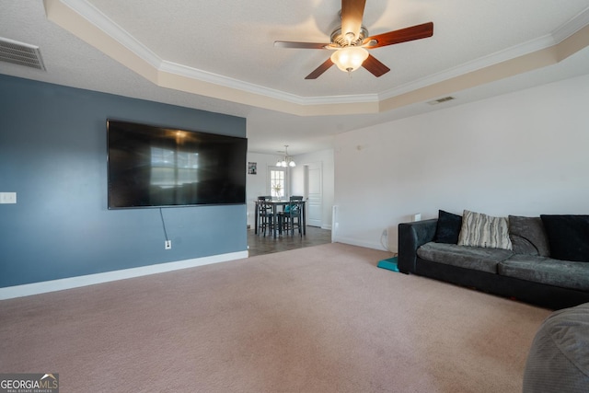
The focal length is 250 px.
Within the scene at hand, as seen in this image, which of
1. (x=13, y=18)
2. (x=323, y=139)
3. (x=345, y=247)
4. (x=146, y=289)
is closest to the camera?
(x=13, y=18)

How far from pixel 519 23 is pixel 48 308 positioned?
5373 mm

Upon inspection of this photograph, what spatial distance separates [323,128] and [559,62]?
344 cm

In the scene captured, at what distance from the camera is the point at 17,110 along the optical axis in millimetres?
2775

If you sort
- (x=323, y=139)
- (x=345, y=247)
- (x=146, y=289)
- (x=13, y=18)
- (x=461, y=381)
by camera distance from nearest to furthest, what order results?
(x=461, y=381)
(x=13, y=18)
(x=146, y=289)
(x=345, y=247)
(x=323, y=139)

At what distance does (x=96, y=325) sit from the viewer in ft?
7.10

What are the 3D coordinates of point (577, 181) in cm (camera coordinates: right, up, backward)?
(333, 17, -292)

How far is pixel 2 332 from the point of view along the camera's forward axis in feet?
6.71

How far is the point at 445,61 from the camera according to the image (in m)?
3.06

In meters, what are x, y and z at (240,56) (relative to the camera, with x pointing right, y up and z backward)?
(-0.64, 1.66, -2.95)

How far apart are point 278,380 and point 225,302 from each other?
126cm

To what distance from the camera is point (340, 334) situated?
1980 millimetres

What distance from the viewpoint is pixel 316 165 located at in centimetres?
827

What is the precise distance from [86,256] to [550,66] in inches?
228

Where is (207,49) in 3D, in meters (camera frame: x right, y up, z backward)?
(-0.98, 1.66, -2.80)

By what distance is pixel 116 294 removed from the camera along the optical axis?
2.83 meters

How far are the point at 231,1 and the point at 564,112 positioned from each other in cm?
395

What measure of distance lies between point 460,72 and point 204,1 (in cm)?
314

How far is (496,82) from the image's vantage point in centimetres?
303

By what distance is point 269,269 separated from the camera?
3717mm

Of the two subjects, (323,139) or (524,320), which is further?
(323,139)

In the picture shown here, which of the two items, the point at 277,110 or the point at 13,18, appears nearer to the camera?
the point at 13,18

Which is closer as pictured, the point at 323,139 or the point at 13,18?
the point at 13,18
